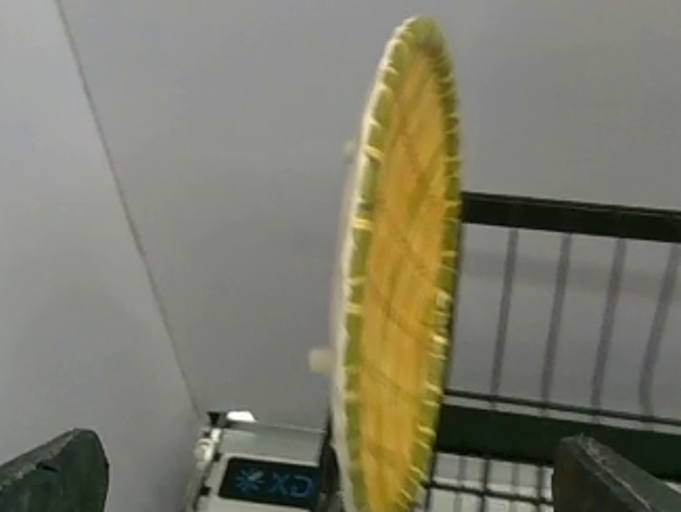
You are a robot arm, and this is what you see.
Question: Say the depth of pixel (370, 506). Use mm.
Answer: 233mm

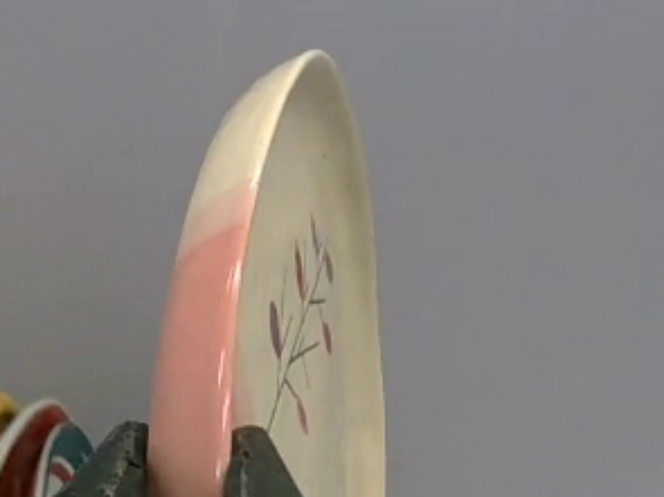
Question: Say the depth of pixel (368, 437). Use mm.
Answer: 285mm

